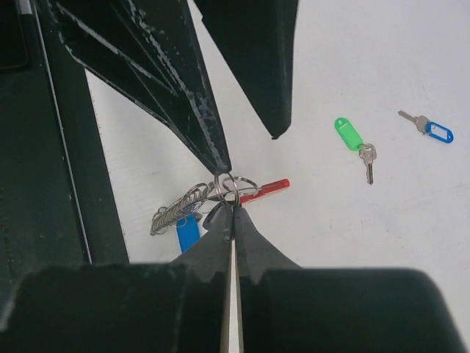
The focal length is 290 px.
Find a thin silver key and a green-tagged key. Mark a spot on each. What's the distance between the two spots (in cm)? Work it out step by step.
Thin silver key: pixel (368, 152), depth: about 36.9 cm
Green-tagged key: pixel (343, 126), depth: about 36.7 cm
Difference in the image plane: about 4.7 cm
Depth difference = 36.9 - 36.7 = 0.2 cm
Total distance = sqrt(difference in the image plane^2 + depth difference^2) = sqrt(4.7^2 + 0.2^2) = 4.7 cm
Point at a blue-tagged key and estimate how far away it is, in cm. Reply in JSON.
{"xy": [427, 126], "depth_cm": 40.0}
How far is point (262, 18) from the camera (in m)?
0.10
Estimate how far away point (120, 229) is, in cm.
28.8
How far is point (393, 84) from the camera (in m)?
0.41
